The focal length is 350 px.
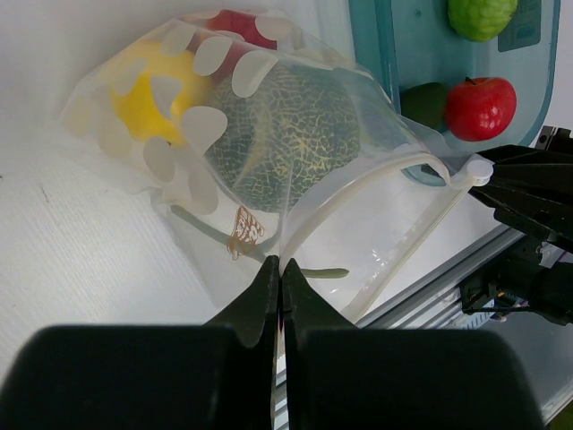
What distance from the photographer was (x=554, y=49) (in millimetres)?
406

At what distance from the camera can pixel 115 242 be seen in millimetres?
329

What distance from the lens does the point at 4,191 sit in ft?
0.930

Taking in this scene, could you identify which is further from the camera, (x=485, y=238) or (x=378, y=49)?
(x=485, y=238)

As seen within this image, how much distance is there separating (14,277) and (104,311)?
8.1cm

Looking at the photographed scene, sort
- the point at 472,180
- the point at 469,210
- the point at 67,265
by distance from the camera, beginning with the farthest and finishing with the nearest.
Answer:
the point at 469,210 > the point at 67,265 > the point at 472,180

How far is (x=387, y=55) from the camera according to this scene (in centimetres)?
31.6

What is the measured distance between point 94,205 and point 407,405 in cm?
34.1

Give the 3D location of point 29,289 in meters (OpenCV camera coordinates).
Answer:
(-0.230, 0.064, 0.308)

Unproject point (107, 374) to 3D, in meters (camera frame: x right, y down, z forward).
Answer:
(-0.016, 0.014, 0.031)

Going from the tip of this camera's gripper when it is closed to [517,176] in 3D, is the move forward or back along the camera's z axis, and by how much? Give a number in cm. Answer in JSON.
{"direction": "forward", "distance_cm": 8.6}

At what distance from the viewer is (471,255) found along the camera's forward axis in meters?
0.568

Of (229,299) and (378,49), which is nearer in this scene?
(378,49)

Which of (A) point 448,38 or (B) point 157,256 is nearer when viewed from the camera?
(B) point 157,256

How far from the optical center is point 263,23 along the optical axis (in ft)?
1.024

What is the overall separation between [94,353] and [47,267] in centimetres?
34.2

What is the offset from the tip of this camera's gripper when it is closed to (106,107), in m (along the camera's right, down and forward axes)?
(-0.142, -0.107, 0.125)

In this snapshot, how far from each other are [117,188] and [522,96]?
0.482 m

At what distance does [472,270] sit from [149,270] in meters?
0.498

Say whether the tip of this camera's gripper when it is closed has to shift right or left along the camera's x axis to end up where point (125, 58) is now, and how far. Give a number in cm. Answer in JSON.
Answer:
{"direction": "left", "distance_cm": 12.7}

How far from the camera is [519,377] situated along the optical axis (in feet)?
0.103

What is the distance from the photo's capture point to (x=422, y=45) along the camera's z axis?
421 millimetres

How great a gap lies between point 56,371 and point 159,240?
33.3 centimetres

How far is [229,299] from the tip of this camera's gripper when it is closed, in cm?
25.3

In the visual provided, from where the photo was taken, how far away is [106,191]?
31.6 centimetres

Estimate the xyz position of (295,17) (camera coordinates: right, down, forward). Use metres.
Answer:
(0.007, -0.203, 0.349)

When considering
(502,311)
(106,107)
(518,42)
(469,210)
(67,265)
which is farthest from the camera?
(502,311)
